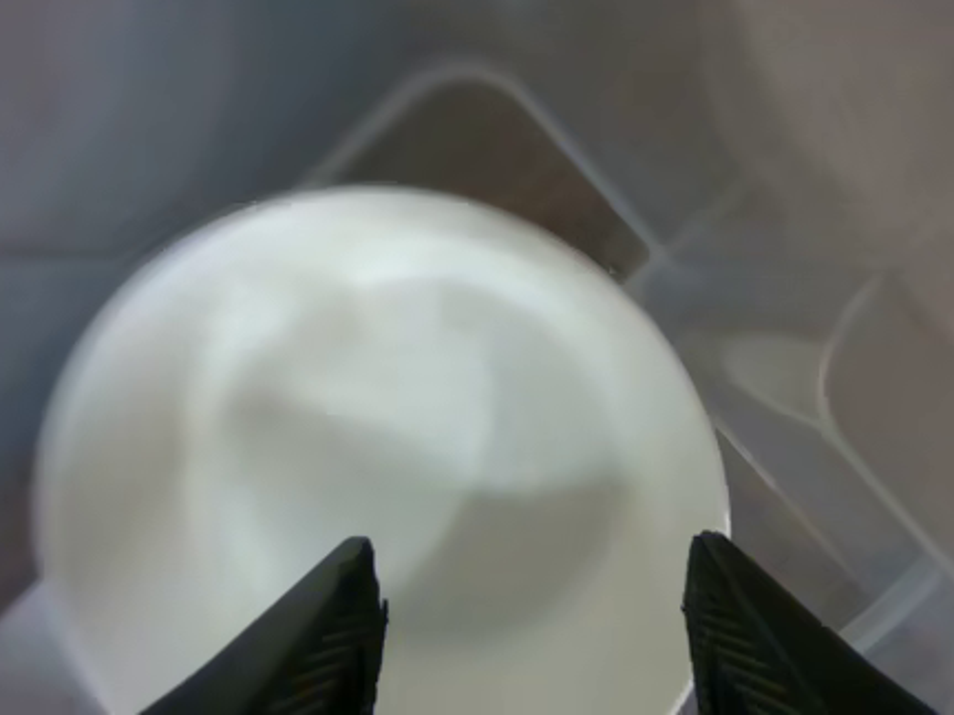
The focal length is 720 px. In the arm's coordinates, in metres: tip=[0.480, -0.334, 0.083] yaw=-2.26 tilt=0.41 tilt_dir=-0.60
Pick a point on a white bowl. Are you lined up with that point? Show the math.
White bowl: at (369, 369)
Where the gripper would land: (548, 450)
Offset right in the image ~ -0.042 m
Offset up in the image ~ 0.018 m
Image right, in the arm's axes = (cos(yaw), sin(yaw)) = (cos(-2.26), sin(-2.26)) = (-0.636, -0.772)
Image up, in the arm's axes = (-sin(yaw), cos(yaw)) = (0.772, -0.636)
Move = offset right * image right + offset up * image up = -0.042 * (-0.636, -0.772) + 0.018 * (0.772, -0.636) = (0.041, 0.021) m
Goal = tip + move = (0.480, -0.334) + (0.041, 0.021) = (0.521, -0.313) m
Length of the move = sqrt(0.041**2 + 0.021**2) = 0.046 m
Lined up (within 0.02 m)? 0.046 >= 0.02, so no
